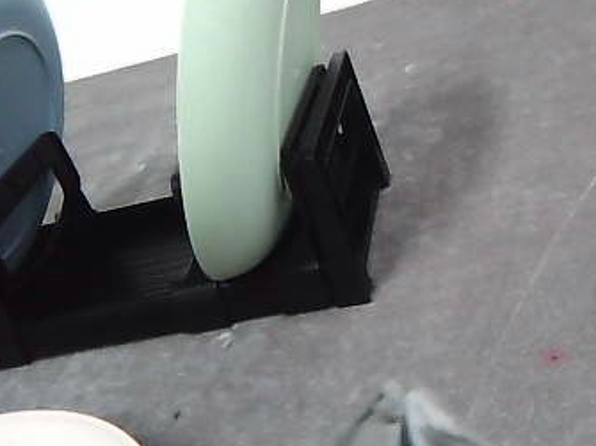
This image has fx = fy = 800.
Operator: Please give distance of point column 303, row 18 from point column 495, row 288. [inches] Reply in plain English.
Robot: The straight-line distance between point column 303, row 18 and point column 495, row 288 is 5.7 inches.
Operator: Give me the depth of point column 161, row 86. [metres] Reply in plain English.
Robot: Seen from the camera, point column 161, row 86 lies at a depth of 0.748 metres.
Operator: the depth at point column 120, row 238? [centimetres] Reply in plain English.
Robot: Measured from the camera, point column 120, row 238 is 49.5 centimetres away.
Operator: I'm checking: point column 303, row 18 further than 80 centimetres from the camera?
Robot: no
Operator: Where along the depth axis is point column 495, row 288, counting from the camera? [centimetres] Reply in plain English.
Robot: Measured from the camera, point column 495, row 288 is 33.9 centimetres away.
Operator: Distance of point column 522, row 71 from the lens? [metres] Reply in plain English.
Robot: The estimated depth of point column 522, row 71 from the camera is 0.514 metres.
